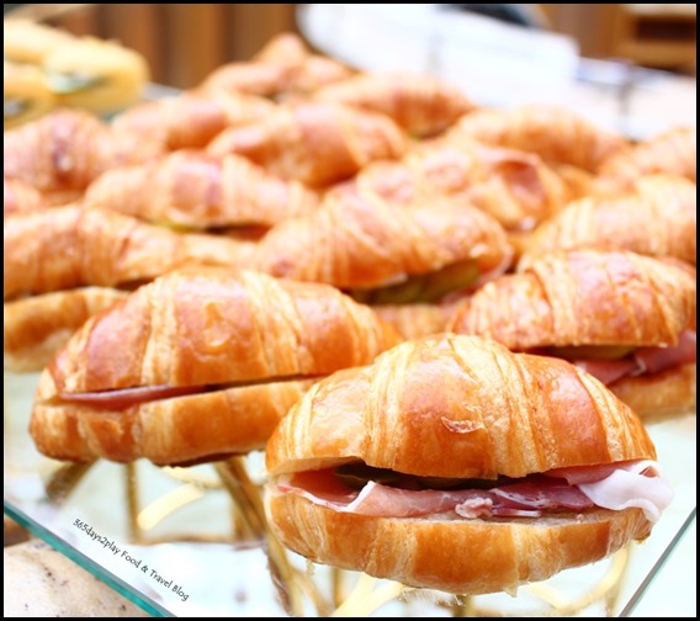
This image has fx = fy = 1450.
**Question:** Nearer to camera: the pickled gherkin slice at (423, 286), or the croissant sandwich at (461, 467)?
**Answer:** the croissant sandwich

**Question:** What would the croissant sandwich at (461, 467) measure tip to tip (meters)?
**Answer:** 0.125 m

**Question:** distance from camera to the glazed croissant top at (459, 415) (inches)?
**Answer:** 18.2 in

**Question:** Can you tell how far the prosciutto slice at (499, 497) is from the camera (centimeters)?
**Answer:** 46.5 cm

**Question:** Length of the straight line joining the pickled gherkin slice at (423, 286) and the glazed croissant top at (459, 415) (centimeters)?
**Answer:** 19.4 cm

